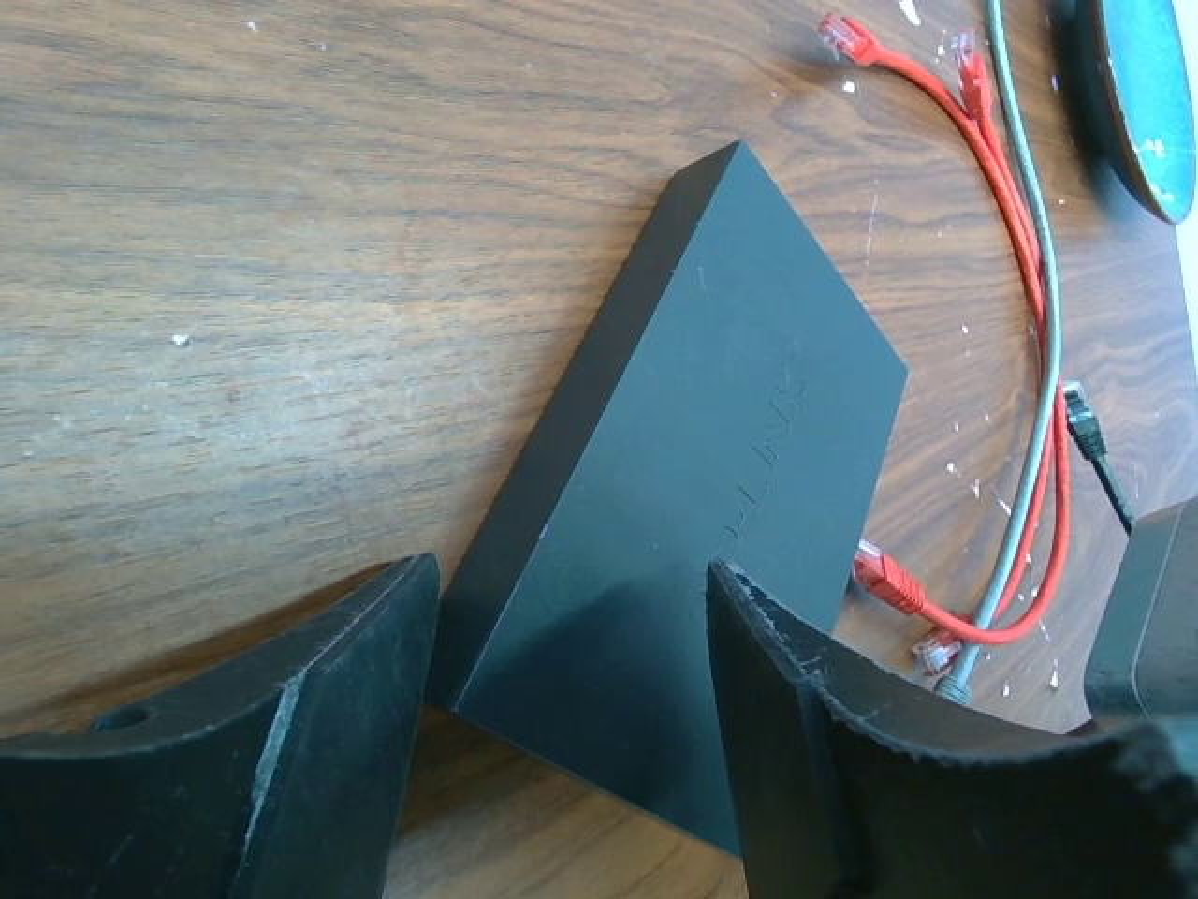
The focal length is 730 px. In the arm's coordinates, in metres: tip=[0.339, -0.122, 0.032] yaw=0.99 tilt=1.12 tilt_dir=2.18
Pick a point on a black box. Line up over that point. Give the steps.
Black box: pixel (714, 469)
Where the gripper would land: (570, 576)
Error right in the image ≈ 0.041 m
Error up in the image ≈ 0.026 m
Image right, in the arm's axes = (cos(yaw), sin(yaw)) = (cos(0.99), sin(0.99)) = (0.549, 0.836)
Image up, in the arm's axes = (-sin(yaw), cos(yaw)) = (-0.836, 0.549)
Move = error right * image right + error up * image up = 0.041 * (0.549, 0.836) + 0.026 * (-0.836, 0.549) = (0.001, 0.049) m
Goal = tip + move = (0.339, -0.122) + (0.001, 0.049) = (0.340, -0.073) m
Length of the move = sqrt(0.001^2 + 0.049^2) = 0.049 m
Lined up before the move (within 0.02 m)? 0.049 >= 0.02, so no
